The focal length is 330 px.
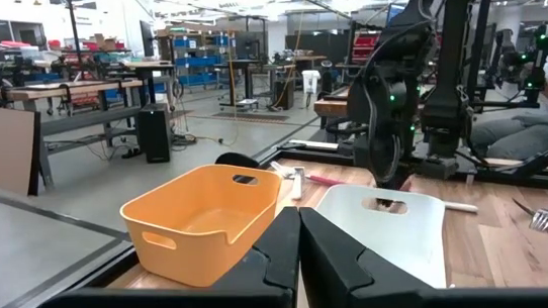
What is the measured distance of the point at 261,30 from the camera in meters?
5.434

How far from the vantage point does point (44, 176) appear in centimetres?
293.4

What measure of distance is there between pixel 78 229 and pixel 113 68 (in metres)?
2.412

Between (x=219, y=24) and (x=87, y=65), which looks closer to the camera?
(x=87, y=65)

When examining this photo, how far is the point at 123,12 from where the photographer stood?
4752 mm

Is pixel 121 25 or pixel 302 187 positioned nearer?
pixel 302 187

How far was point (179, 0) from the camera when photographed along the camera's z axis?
201.00 inches

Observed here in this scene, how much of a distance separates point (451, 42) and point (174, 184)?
22.09 inches

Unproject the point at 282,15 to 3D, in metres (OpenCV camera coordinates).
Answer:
(0.136, -2.237, 5.366)

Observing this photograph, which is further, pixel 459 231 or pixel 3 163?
pixel 3 163

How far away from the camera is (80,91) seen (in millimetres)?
3217

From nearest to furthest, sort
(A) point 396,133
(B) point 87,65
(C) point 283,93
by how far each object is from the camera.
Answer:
(A) point 396,133 → (B) point 87,65 → (C) point 283,93

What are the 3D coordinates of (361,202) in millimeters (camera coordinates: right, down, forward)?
(119, 66, 446)

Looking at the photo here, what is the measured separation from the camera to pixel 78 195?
2776 mm

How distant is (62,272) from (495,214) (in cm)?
203.7

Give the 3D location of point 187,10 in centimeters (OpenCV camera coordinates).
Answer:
(-138.4, -229.2, 528.1)

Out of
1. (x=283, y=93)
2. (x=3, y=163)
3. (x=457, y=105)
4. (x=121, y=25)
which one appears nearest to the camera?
(x=457, y=105)

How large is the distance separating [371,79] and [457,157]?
41.7cm

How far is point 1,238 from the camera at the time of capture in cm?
208.4

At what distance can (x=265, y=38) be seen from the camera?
213.68 inches

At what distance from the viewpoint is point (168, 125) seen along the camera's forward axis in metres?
3.683

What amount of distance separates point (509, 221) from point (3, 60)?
13.350 ft

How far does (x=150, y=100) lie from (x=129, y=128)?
0.468 meters
